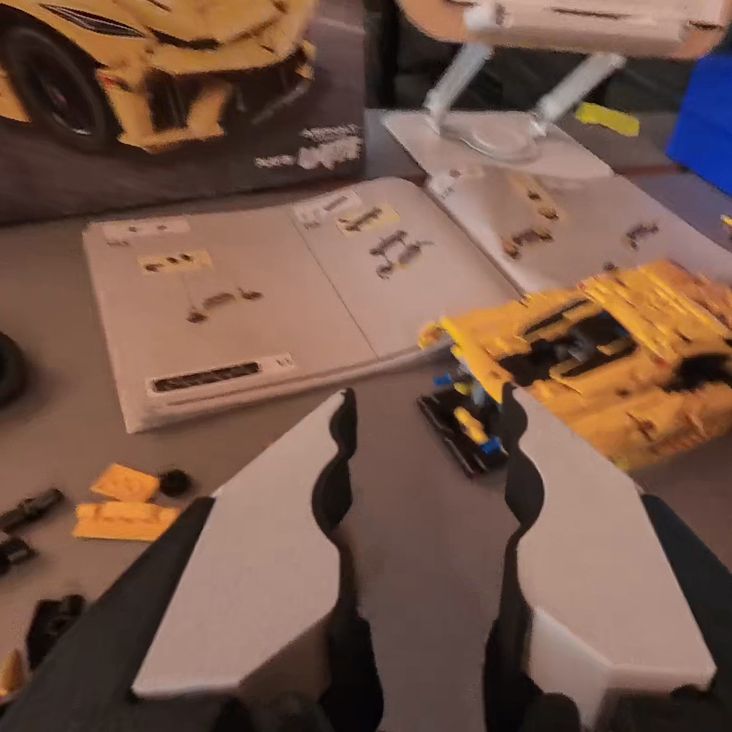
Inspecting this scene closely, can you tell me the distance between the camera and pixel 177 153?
0.412 metres

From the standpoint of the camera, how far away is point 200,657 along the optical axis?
0.210 ft

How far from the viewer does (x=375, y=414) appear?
288mm

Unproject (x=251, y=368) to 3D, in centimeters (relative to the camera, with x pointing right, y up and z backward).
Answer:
(-6.2, -0.6, -30.1)

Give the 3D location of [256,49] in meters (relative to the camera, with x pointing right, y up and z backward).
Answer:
(-0.070, 0.213, -0.399)

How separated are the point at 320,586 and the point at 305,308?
28.3 cm

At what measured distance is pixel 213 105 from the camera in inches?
15.96

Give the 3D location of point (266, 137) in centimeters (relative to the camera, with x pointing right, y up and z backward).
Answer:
(-7.1, 17.0, -43.5)

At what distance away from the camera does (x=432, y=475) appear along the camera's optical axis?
10.17 inches

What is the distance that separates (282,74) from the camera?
41.7cm

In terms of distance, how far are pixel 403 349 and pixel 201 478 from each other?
14.1 cm

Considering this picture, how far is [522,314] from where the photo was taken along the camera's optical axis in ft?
0.937

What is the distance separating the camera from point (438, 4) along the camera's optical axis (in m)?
0.400

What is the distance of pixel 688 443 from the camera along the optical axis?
0.273 meters
